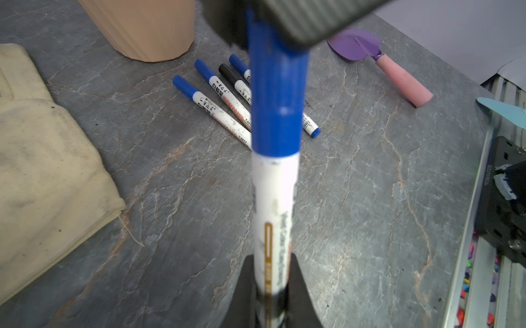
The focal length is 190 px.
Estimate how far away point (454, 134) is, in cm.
29.7
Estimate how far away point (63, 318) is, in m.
0.131
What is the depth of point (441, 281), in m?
0.193
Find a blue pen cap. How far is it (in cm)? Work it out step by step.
Location: (179, 82)
Edge pixels: (173, 77), (193, 93)
Apparent span = √((193 − 173)² + (93 − 77)²) = 26 px
Physical span ≈ 3.2 cm
Depth = focal length × physical span / apparent span = 190 × 3.2 / 26 = 23.4 cm
